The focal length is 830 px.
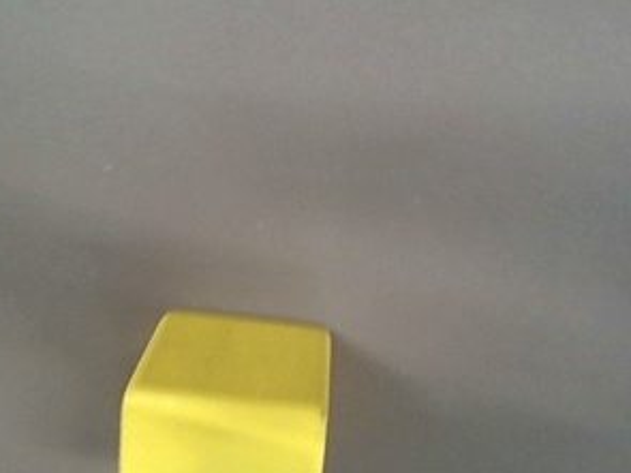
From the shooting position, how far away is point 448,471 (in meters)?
0.258

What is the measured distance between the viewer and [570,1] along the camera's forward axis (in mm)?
212

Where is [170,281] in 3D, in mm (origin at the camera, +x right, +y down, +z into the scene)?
(-42, 13, 241)

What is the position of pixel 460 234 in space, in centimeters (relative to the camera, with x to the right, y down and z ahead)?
(4.1, -0.1, 23.3)

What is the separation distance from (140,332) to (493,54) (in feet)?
0.421

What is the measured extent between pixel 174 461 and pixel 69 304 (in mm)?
65

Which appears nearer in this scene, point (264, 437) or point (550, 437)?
point (264, 437)

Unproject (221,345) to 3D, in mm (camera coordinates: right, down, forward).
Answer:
(-26, 30, 229)

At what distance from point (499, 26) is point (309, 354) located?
0.332 ft

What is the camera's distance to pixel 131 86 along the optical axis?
0.222 m

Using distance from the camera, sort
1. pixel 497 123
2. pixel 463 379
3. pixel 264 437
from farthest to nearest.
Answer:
pixel 463 379 → pixel 497 123 → pixel 264 437

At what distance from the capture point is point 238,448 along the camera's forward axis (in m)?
0.203

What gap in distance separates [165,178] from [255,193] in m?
0.025

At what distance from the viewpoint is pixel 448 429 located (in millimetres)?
254

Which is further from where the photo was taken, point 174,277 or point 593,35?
point 174,277

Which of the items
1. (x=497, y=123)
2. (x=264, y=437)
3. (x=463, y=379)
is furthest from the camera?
(x=463, y=379)

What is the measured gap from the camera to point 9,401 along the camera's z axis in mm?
256

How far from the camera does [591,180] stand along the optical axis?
0.744 feet

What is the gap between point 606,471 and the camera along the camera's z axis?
0.257 m

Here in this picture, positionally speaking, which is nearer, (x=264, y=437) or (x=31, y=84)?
(x=264, y=437)

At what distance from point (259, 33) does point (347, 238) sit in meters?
0.062

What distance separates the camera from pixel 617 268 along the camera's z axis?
23.5 centimetres

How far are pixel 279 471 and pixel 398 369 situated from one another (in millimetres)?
58
